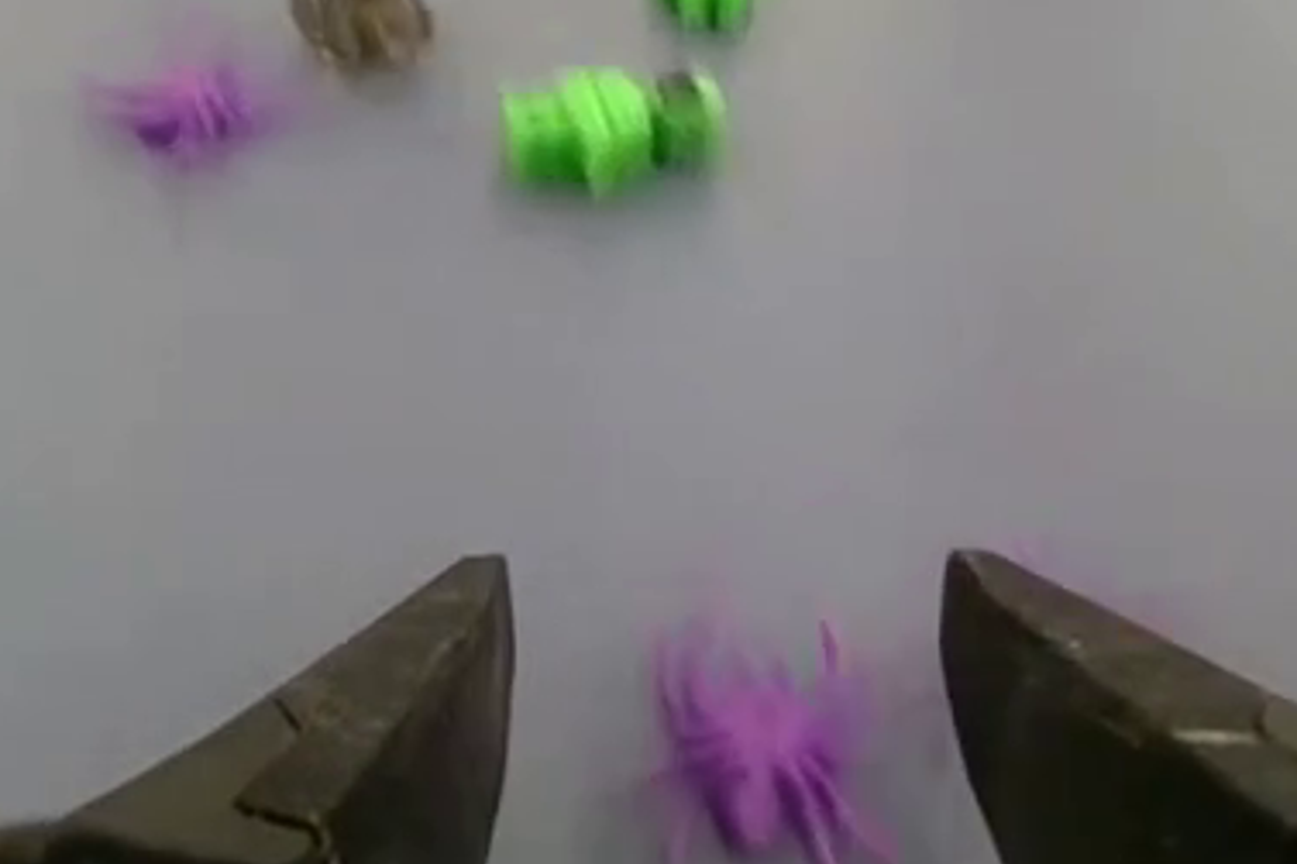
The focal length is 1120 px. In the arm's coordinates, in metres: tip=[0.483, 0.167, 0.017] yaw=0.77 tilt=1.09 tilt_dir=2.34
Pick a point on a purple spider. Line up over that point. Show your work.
Purple spider: pixel (765, 755)
Where the gripper would land: (710, 710)
Error right in the image ≈ 0.005 m
Error up in the image ≈ -0.005 m
Image right, in the arm's axes = (cos(yaw), sin(yaw)) = (cos(0.77), sin(0.77)) = (0.718, 0.696)
Image up, in the arm's axes = (-sin(yaw), cos(yaw)) = (-0.696, 0.718)
Move = error right × image right + error up × image up = 0.005 × (0.718, 0.696) + (-0.005) × (-0.696, 0.718) = (0.007, 0.000) m
New position = tip + move = (0.483, 0.167) + (0.007, 0.000) = (0.490, 0.167) m
Distance to move = √(0.007² + 0.000²) = 0.007 m
Lined up before the move (within 0.02 m)? 0.007 < 0.02, so yes
